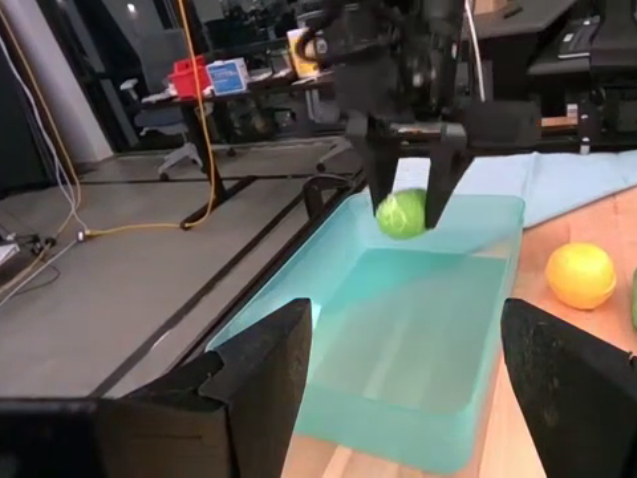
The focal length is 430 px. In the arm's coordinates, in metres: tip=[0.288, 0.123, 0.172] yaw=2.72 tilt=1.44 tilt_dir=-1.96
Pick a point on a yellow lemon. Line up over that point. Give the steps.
Yellow lemon: pixel (580, 266)
Spot straight below the gripper: below the picture
Gap right in the picture ≈ 0.136 m
Gap up in the picture ≈ 0.208 m
Picture right, in the arm's axes = (cos(yaw), sin(yaw)) = (cos(2.72), sin(2.72)) = (-0.912, 0.409)
Picture up, in the arm's axes = (-sin(yaw), cos(yaw)) = (-0.409, -0.912)
Move = gap right · picture right + gap up · picture up = 0.136 · (-0.912, 0.409) + 0.208 · (-0.409, -0.912) = (-0.209, -0.134) m
Goal = tip + move = (0.288, 0.123) + (-0.209, -0.134) = (0.079, -0.011) m
Length of the move = √((-0.209)² + (-0.134)²) = 0.248 m
Lined up to begin with (within 0.02 m)? 0.248 ≥ 0.02, so no
